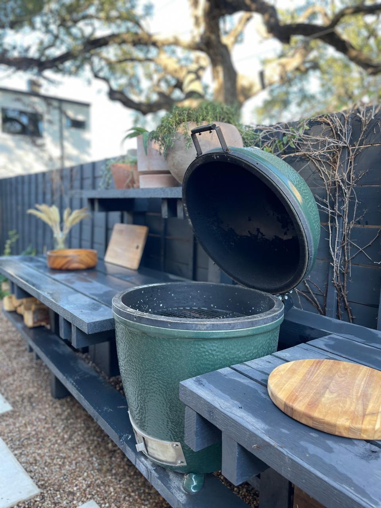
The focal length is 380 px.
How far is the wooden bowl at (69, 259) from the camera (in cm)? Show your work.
Opposite edges: (46, 259), (97, 259)
True size ≈ 37.2 cm
Size in pixels = 97 - 46 = 51 px
Depth = focal length × true size / size in pixels = 380 × 37.2 / 51 = 277.2 cm
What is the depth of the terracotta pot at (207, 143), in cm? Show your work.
Opposite edges: (168, 169), (236, 127)
True size ≈ 37.0 cm
Size in pixels = √((236 - 168)² + (169 - 127)²) = 80 px
Depth = focal length × true size / size in pixels = 380 × 37.0 / 80 = 175.8 cm
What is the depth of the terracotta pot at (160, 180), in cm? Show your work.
Opposite edges: (138, 184), (178, 183)
True size ≈ 21.3 cm
Size in pixels = √((178 - 138)² + (184 - 183)²) = 40 px
Depth = focal length × true size / size in pixels = 380 × 21.3 / 40 = 202.3 cm
